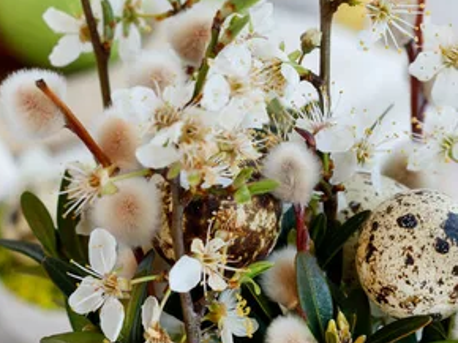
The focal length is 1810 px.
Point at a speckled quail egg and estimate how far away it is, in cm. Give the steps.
Pixel: (228, 225)
Edge pixels: (161, 225), (278, 226)
Size in the image = √((278 - 161)² + (226 - 225)²) = 117 px
Physical size ≈ 3.0 cm
Depth = focal length × physical size / size in the image = 1810 × 3.0 / 117 = 46.4 cm
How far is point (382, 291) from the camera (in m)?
0.465
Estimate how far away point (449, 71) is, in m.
0.465
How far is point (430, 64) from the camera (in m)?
0.464
